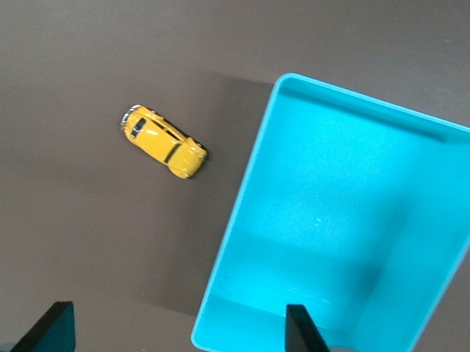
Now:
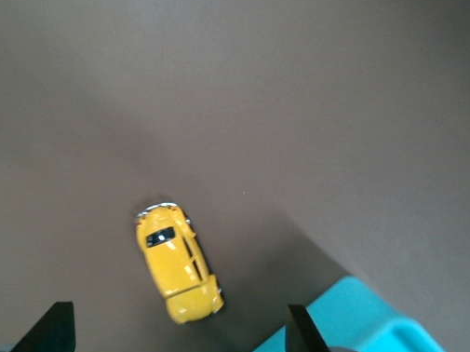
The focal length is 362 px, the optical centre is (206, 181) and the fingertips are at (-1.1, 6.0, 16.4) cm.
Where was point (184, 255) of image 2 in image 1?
[159, 130]
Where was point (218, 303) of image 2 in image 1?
[200, 151]
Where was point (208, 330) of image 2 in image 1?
[207, 175]
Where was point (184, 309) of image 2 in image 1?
[183, 168]
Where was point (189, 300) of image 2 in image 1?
[182, 160]
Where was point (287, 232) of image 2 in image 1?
[220, 82]
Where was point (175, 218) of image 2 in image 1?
[143, 113]
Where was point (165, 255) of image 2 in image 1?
[148, 137]
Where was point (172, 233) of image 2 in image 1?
[144, 121]
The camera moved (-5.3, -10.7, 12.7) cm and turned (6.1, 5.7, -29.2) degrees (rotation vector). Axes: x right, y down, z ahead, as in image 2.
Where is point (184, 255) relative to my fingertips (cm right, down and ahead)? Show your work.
Match in image 1: (159, 130)
Lens distortion: small
Corrected for the turn = (159, 130) rotated by (-6.1, -5.7, 29.2) degrees = (146, 141)
Parallax in y = 141 - 255 = -114 px
Pixels from centre = 141 - 181 = -40 px
Depth = (focal length × move down - pixels from centre × move ahead) / parallax = (362 × (-10.7) - (-40) × 12.7) / (-114) = (-3873.4 - (-508)) / (-114) = -3365.4 / (-114) = 29.5 cm
Right of the camera = (x - centre x) × depth / focal length = (184 - 206) × 29.5 / 362 = -1.8 cm
Down from the camera = (y - centre y) × depth / focal length = (255 - 181) × 29.5 / 362 = 6.0 cm
Offset = (right, down, depth) - fingertips = (-1.8, 6.0, 29.5) - (-1.1, 6.0, 16.4) = (-0.7, 0.0, 13.1) cm
If I closed now, would that point be between the fingertips? no
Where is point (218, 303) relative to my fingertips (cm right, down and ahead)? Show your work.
Match in image 1: (200, 151)
Lens distortion: small
Corrected for the turn = (200, 151) rotated by (-6.1, -5.7, 29.2) degrees = (171, 180)
Parallax in y = 180 - 303 = -123 px
Pixels from centre = 180 - 181 = -1 px
Depth = (focal length × move down - pixels from centre × move ahead) / parallax = (362 × (-10.7) - (-1) × 12.7) / (-123) = (-3873.4 - (-12.7)) / (-123) = -3860.7 / (-123) = 31.4 cm
Right of the camera = (x - centre x) × depth / focal length = (218 - 206) × 31.4 / 362 = 1.0 cm
Down from the camera = (y - centre y) × depth / focal length = (303 - 181) × 31.4 / 362 = 10.6 cm
Offset = (right, down, depth) - fingertips = (1.0, 10.6, 31.4) - (-1.1, 6.0, 16.4) = (2.1, 4.6, 15.0) cm
If I closed now, would that point be between the fingertips? no
